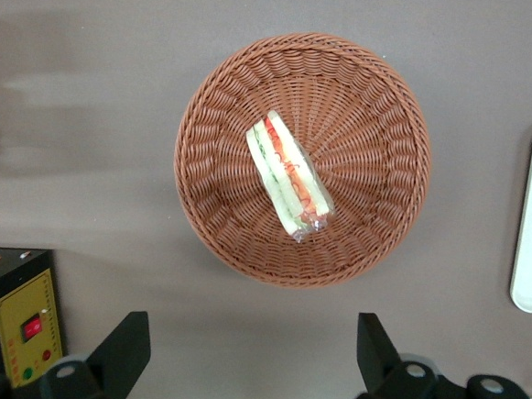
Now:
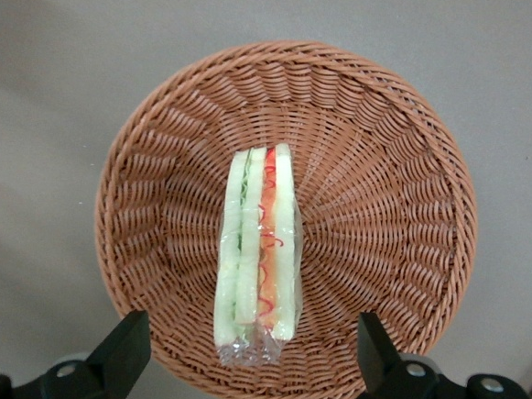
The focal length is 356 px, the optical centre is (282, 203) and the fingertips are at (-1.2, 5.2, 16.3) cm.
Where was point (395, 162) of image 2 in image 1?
[368, 104]
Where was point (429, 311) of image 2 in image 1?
[407, 200]
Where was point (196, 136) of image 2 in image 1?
[217, 136]
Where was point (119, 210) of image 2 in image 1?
[197, 203]
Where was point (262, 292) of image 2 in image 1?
[300, 196]
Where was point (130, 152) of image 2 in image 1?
[186, 165]
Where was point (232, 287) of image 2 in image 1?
[283, 202]
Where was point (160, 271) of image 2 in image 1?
[239, 232]
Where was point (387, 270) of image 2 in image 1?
[378, 181]
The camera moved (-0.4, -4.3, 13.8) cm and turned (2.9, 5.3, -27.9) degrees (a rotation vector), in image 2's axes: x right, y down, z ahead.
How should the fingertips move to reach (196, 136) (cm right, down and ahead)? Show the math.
In image 1: (217, 136)
Lens distortion: small
Corrected for the turn = (217, 136) rotated by (-2.9, -5.3, 27.9) degrees = (220, 122)
Shift in x = 220 - 196 = 24 px
Pixels from centre = 220 - 282 = -62 px
Depth = (focal length · move right - pixels from centre · move ahead) / shift = (356 · (-0.4) - (-62) · 13.8) / 24 = (-142.4 - (-855.6)) / 24 = 713.2 / 24 = 29.7 cm
Right of the camera = (x - centre x) · depth / focal length = (196 - 282) · 29.7 / 356 = -7.2 cm
Down from the camera = (y - centre y) · depth / focal length = (136 - 203) · 29.7 / 356 = -5.6 cm
Offset = (right, down, depth) - fingertips = (-7.2, -5.6, 29.7) - (-1.2, 5.2, 16.3) = (-6.0, -10.8, 13.4) cm
Between the fingers? no
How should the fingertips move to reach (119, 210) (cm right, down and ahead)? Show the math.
In image 1: (197, 203)
Lens distortion: small
Corrected for the turn = (197, 203) rotated by (-2.9, -5.3, 27.9) degrees = (169, 172)
Shift in x = 169 - 119 = 50 px
Pixels from centre = 169 - 282 = -113 px
Depth = (focal length · move right - pixels from centre · move ahead) / shift = (356 · (-0.4) - (-113) · 13.8) / 50 = (-142.4 - (-1559.4)) / 50 = 1417 / 50 = 28.3 cm
Right of the camera = (x - centre x) · depth / focal length = (119 - 282) · 28.3 / 356 = -13.0 cm
Down from the camera = (y - centre y) · depth / focal length = (210 - 203) · 28.3 / 356 = 0.6 cm
Offset = (right, down, depth) - fingertips = (-13.0, 0.6, 28.3) - (-1.2, 5.2, 16.3) = (-11.8, -4.6, 12.0) cm
Between the fingers? no
